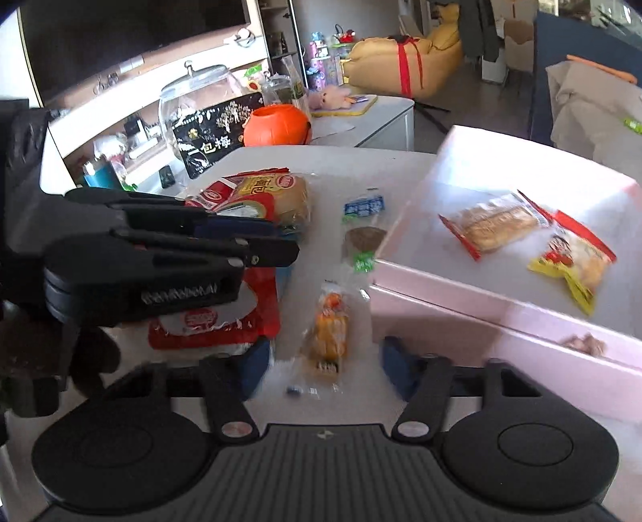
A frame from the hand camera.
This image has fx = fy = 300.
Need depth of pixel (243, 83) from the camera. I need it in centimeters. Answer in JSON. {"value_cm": 63.3}
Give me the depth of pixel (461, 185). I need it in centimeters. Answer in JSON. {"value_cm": 26.5}
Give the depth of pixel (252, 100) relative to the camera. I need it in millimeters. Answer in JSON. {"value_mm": 633}
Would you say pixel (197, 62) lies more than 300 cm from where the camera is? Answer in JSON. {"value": false}
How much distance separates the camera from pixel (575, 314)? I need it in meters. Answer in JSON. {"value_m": 0.155}
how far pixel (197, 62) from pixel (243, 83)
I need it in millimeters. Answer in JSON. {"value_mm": 1499}
